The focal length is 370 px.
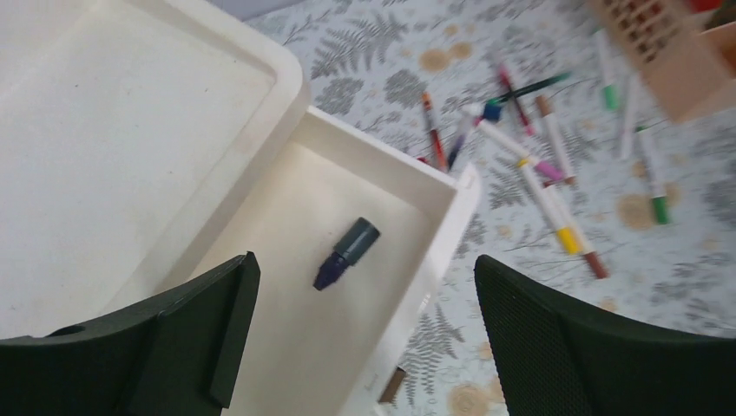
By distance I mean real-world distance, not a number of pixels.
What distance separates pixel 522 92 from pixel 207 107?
399mm

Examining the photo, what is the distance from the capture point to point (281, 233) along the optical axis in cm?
28.3

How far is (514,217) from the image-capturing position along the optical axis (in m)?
0.437

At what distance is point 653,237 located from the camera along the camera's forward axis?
0.417 metres

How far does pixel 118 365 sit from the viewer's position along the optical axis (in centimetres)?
6.7

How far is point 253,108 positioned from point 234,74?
3.1 centimetres

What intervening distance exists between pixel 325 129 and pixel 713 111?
49.4 cm

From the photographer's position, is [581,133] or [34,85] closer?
[34,85]

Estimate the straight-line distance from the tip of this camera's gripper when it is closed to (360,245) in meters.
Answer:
0.120

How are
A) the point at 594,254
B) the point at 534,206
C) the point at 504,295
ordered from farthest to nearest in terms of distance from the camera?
the point at 534,206 > the point at 594,254 > the point at 504,295

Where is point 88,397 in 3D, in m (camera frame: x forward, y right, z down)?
(0.061, -0.046, 0.031)

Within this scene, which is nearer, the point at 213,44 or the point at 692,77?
the point at 213,44

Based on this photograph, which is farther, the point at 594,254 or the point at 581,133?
the point at 581,133

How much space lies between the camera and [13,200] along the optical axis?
0.218m

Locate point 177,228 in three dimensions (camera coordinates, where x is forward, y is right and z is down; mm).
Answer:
(198, -102, 9)

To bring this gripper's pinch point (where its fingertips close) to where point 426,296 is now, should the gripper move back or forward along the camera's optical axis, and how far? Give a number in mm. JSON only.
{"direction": "forward", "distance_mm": 53}

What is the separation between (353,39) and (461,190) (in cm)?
40.5

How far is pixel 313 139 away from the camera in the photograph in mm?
275

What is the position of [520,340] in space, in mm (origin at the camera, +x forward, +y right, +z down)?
(103, 42, 36)

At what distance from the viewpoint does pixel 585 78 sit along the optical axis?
0.486 meters

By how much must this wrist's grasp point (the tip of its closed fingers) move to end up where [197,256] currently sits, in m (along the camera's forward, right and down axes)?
(0.057, -0.094, 0.006)

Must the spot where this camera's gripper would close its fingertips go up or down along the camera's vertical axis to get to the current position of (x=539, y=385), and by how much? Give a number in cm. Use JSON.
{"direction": "down", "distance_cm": 2.4}

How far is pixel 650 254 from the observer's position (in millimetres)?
412

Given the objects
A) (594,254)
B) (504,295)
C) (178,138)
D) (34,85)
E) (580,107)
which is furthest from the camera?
(580,107)

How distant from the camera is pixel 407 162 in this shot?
0.225 m

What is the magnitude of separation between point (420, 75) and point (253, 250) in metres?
0.349

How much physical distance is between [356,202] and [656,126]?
41.6 centimetres
